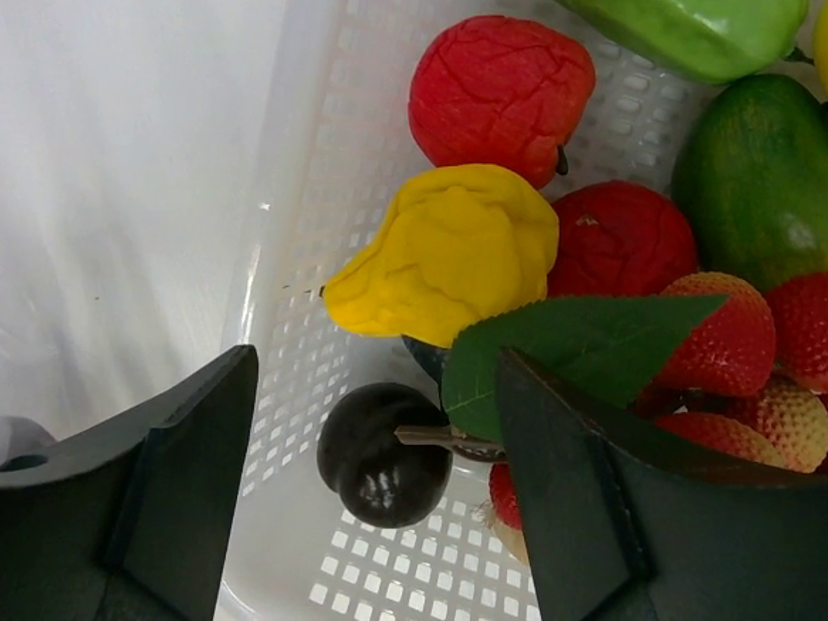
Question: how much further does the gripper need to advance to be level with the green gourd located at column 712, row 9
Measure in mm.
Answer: 106 mm.

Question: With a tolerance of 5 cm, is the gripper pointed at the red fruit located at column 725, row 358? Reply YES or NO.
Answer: NO.

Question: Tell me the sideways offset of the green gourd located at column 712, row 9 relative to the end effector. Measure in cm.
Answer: Right 11.3 cm.

